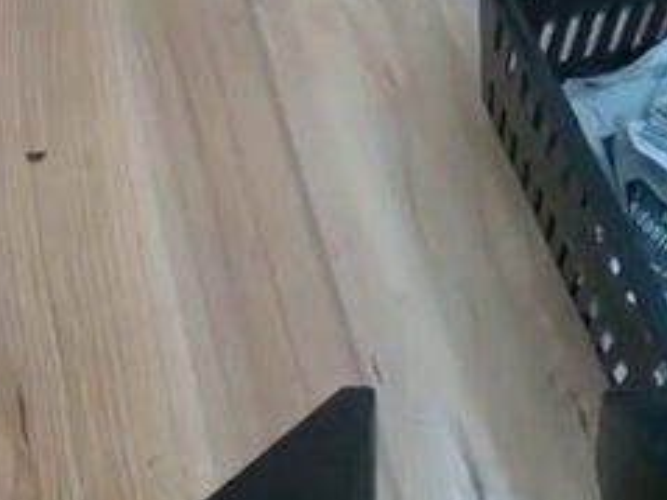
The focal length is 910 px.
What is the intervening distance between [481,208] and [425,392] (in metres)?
0.047

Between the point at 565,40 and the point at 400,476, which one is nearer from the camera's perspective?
the point at 400,476

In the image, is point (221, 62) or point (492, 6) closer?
point (492, 6)

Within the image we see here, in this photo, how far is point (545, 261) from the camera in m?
0.201

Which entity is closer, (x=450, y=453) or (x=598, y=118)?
(x=450, y=453)

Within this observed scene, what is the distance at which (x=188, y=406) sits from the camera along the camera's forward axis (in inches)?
7.13

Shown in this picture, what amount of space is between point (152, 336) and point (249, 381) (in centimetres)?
2.2

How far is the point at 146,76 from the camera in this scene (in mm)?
217

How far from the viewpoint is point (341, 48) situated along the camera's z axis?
0.225 meters

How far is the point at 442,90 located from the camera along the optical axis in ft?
0.727

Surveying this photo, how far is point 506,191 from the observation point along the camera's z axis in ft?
0.686

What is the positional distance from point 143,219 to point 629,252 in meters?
0.104

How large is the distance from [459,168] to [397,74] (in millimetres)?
30

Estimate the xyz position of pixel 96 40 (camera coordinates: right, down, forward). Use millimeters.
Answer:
(-56, -49, 221)

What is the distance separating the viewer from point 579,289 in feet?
0.609

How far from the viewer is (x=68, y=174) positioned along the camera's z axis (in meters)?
0.204

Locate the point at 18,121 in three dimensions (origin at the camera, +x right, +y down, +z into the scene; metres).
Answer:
(-0.070, -0.029, 0.209)

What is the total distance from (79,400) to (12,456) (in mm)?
16

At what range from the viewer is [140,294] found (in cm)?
19.2

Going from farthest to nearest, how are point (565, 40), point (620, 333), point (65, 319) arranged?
point (565, 40)
point (65, 319)
point (620, 333)

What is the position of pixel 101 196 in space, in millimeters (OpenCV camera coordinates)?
(-50, -11, 202)

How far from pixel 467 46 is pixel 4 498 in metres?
0.147

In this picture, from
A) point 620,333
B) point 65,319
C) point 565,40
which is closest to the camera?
point 620,333
